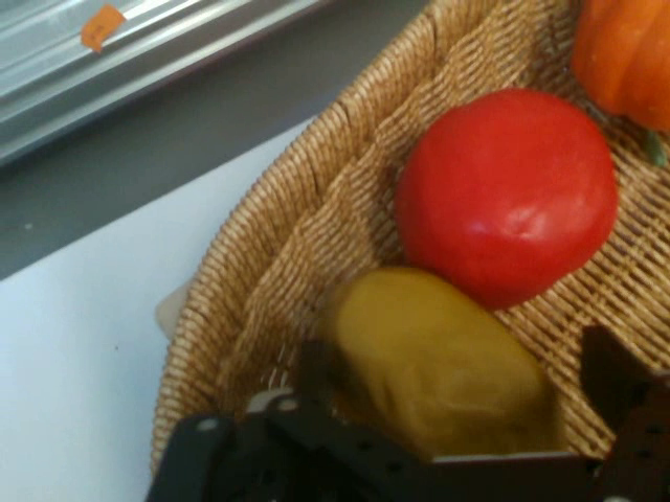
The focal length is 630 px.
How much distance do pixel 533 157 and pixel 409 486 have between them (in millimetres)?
124

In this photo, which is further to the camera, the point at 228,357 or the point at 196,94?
the point at 196,94

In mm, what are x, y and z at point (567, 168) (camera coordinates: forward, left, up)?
(193, -70, 25)

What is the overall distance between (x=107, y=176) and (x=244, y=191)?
0.564ft

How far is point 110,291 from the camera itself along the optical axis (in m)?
0.278

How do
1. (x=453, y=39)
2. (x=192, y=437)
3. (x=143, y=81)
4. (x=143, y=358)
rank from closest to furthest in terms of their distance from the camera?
(x=192, y=437) → (x=453, y=39) → (x=143, y=358) → (x=143, y=81)

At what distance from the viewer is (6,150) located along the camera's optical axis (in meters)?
0.385

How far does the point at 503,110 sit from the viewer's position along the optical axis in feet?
0.660

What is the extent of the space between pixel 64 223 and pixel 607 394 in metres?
0.360

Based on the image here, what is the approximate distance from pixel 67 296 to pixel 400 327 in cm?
16.8

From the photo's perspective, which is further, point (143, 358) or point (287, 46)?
point (287, 46)

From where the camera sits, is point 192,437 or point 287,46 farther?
point 287,46

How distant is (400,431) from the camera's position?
0.547 feet

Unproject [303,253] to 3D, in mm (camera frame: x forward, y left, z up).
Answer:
(226, 12, -1)

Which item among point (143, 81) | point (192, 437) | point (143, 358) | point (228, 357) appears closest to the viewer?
point (192, 437)

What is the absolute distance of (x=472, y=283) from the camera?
0.202 meters

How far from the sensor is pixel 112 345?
10.61 inches

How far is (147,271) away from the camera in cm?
28.1

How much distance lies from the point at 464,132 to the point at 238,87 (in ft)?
0.886

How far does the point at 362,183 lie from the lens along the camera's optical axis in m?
0.237

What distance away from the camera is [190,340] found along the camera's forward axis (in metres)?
0.180

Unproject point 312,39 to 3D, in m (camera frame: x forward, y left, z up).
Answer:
(0.435, 0.016, 0.145)
